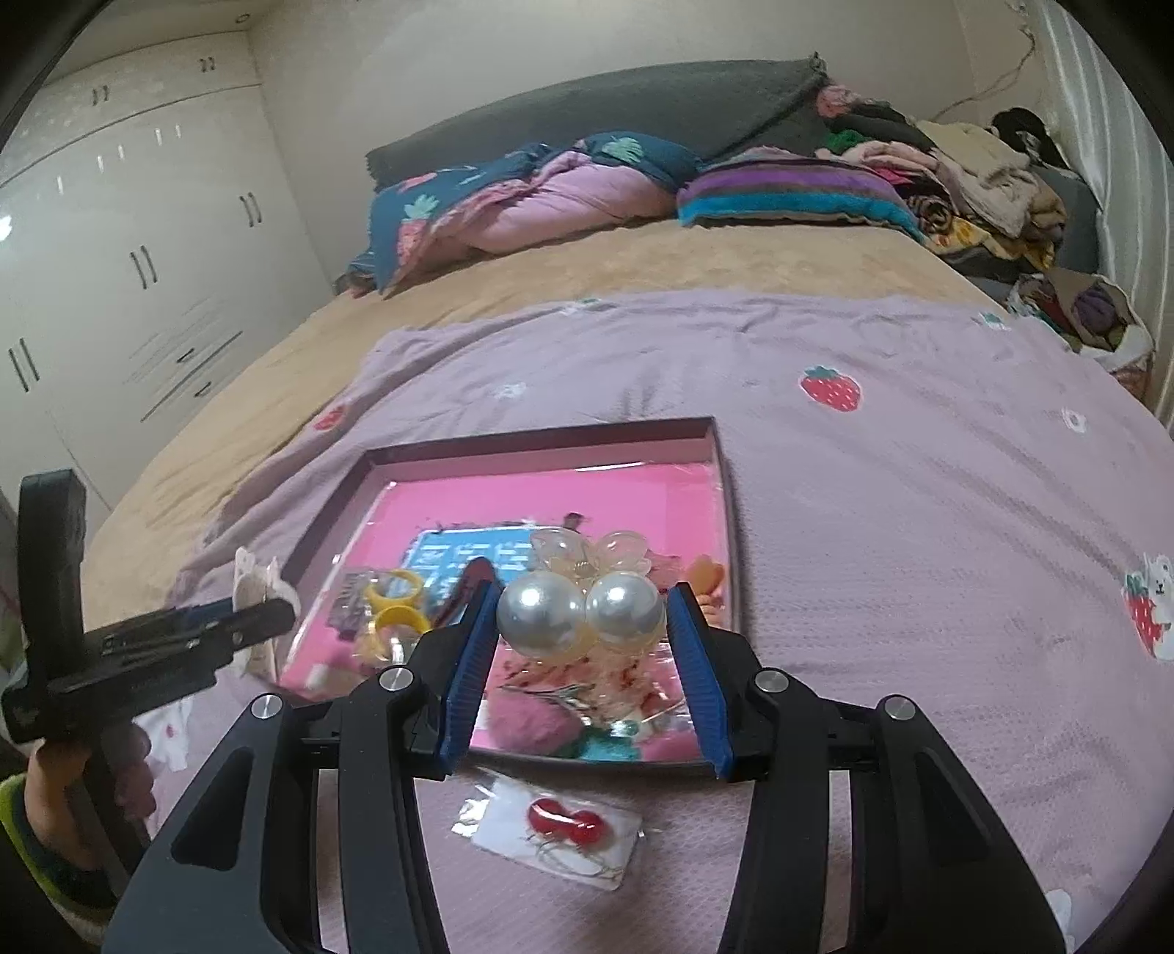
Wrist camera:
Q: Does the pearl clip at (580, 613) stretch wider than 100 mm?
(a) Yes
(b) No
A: b
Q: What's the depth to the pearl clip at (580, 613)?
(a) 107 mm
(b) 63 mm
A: a
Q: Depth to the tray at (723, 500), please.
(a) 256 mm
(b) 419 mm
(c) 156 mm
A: a
